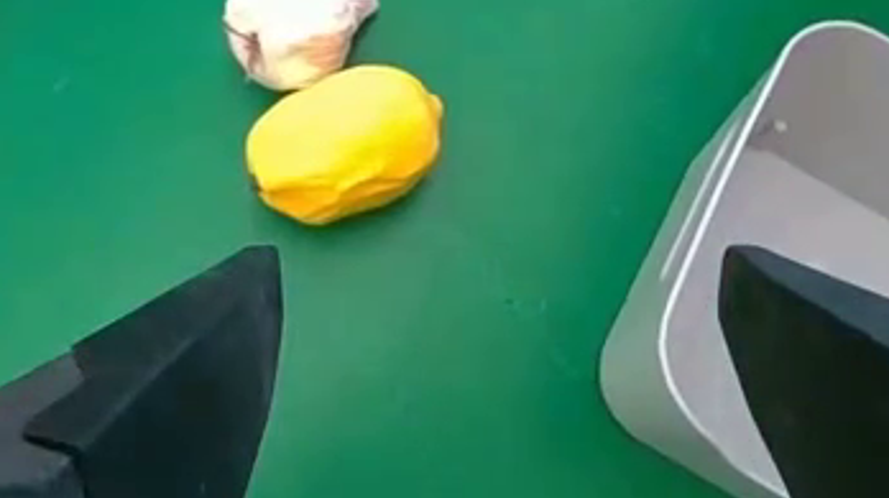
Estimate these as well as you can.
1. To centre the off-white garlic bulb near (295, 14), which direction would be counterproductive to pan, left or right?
right
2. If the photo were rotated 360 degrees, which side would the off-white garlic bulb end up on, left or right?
left
